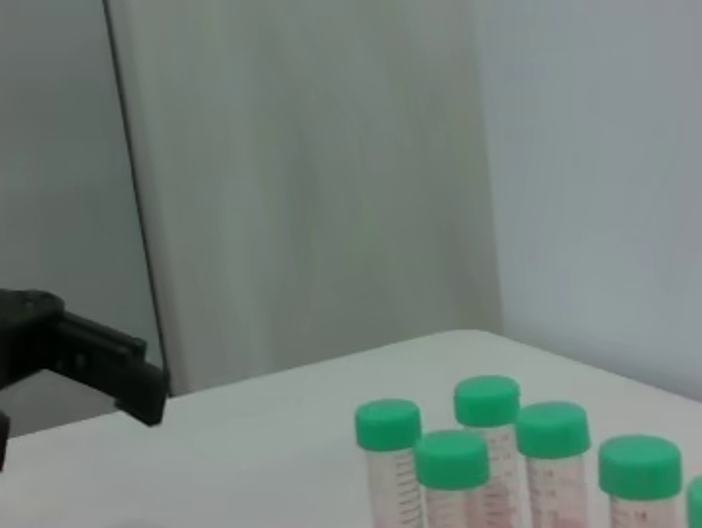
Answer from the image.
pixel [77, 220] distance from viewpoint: 186.5 cm
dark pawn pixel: no dark pawn in this image
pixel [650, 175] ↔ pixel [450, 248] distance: 31.4 cm
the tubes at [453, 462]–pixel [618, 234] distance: 44.7 cm
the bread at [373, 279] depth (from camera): not in frame
